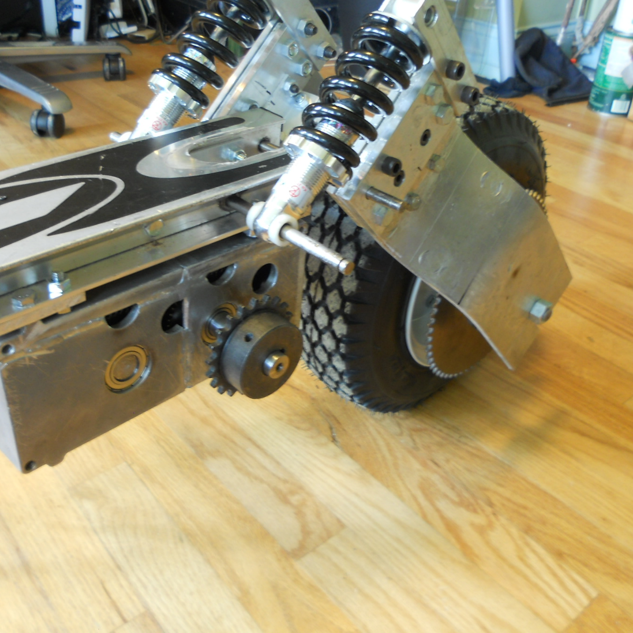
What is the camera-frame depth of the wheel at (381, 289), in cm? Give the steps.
Opposite edges: (499, 102), (355, 403)
Actual span across the view ≈ 32.2 cm
Span in the image = √((499 − 355)² + (403 − 102)²) = 334 px
Focal length ≈ 750 px
Depth = focal length × actual span ÷ span in the image = 750 × 32.2 ÷ 334 = 72.3 cm
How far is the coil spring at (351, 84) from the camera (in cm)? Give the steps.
Opposite edges: (396, 20), (316, 143)
Actual span across the view ≈ 9.1 cm
Span in the image = √((396 − 316)² + (143 − 20)²) = 147 px
Depth = focal length × actual span ÷ span in the image = 750 × 9.1 ÷ 147 = 46.4 cm
